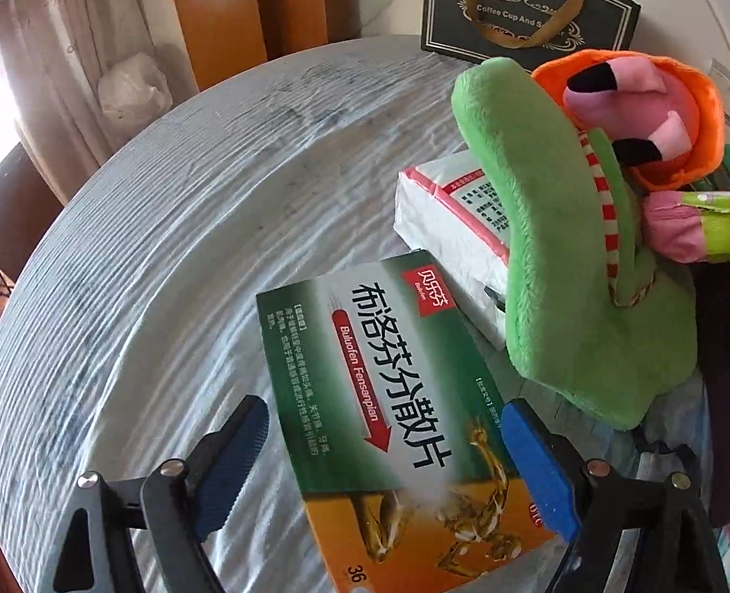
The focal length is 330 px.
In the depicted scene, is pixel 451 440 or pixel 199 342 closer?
pixel 451 440

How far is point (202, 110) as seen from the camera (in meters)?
0.292

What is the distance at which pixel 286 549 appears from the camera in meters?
0.093

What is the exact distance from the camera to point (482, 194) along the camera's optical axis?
120 millimetres

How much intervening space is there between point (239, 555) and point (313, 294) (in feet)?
0.372

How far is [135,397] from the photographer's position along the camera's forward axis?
4.99 inches

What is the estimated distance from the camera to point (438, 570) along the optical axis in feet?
0.253

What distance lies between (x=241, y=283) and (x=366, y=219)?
74mm

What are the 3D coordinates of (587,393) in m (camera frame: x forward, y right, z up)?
(0.095, 0.079, -0.034)

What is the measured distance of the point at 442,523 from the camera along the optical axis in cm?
8.6

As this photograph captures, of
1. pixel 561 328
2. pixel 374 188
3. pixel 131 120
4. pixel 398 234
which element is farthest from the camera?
pixel 131 120

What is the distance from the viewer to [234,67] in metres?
0.529

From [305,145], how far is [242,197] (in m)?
0.065

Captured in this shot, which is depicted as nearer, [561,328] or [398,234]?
[561,328]

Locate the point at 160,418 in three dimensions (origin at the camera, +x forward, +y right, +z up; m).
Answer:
(0.121, -0.094, -0.054)

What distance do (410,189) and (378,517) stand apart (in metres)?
0.128

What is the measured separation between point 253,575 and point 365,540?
0.168 ft

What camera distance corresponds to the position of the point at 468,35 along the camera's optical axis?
12.38 inches

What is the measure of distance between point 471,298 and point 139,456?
16.6 cm

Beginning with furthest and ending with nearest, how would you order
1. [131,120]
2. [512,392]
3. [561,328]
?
1. [131,120]
2. [512,392]
3. [561,328]

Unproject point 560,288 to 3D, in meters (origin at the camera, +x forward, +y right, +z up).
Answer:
(0.085, 0.058, 0.003)

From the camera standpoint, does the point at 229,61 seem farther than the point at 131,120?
No

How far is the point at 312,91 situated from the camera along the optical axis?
0.935 feet
